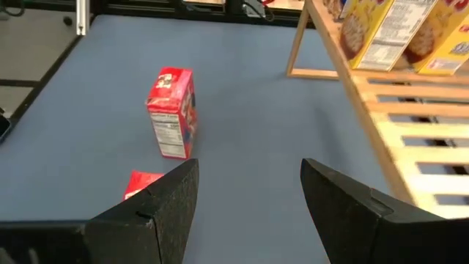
1. how far r the fingers from the red box @ (142, 179)
Answer in centimetres.
About 14.0cm.
2. how far r the fingers from the yellow cereal box @ (437, 50)
Answer in centimetres.
About 27.0cm.
